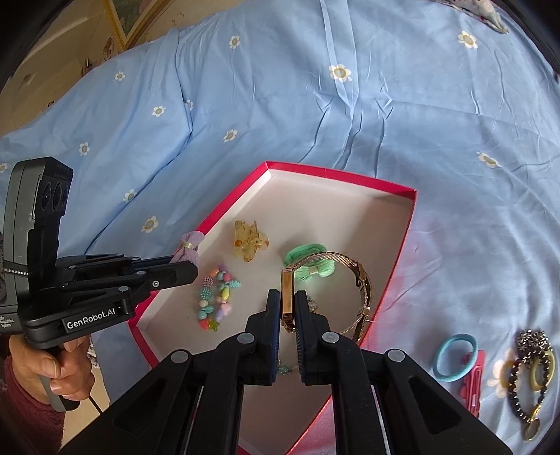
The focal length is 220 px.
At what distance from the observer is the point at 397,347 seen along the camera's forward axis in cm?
13.4

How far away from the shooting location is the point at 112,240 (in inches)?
16.35

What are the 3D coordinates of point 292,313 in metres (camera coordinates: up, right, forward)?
(-0.041, 0.005, 0.115)

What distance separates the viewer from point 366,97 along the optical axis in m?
0.337

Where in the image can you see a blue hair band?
(455,357)

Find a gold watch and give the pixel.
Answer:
[350,277]

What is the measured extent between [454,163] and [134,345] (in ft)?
1.694

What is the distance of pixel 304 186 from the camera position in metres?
0.281

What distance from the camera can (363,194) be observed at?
0.241 metres

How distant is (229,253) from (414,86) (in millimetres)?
453

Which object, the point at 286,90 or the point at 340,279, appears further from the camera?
the point at 286,90

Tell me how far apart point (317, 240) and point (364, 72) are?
379mm

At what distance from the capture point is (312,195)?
267mm

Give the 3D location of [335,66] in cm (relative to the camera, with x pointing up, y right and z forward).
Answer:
(36.0, 10.6, 33.0)

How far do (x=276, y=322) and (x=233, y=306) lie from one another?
4.71 inches

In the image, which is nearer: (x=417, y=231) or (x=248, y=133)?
(x=417, y=231)

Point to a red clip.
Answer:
(473, 383)

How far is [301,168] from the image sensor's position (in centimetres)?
27.4

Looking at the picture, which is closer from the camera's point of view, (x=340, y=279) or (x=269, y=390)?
(x=269, y=390)

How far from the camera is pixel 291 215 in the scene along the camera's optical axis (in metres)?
0.257
